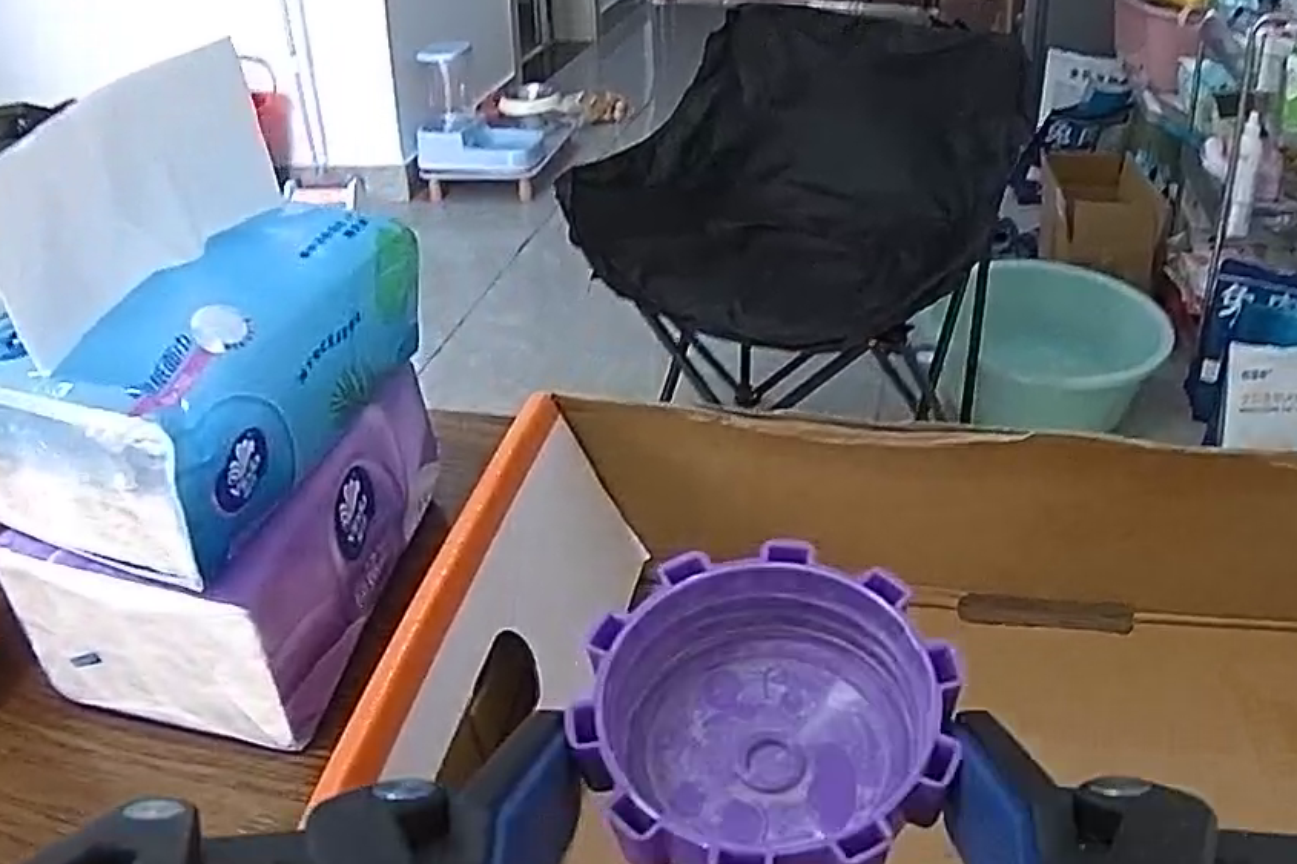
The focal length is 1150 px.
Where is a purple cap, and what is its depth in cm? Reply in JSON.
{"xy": [768, 718], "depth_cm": 15.8}
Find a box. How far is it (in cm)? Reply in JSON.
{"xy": [1099, 206], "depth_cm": 197.0}
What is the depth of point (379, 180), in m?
2.646
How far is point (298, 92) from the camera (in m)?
2.516
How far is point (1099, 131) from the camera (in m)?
2.452
